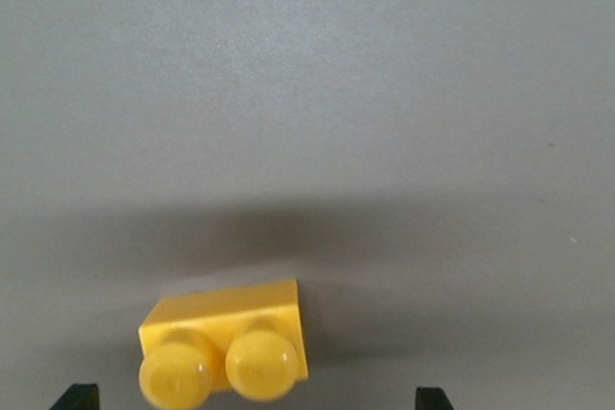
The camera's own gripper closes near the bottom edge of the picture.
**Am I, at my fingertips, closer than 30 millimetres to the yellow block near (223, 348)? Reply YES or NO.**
NO

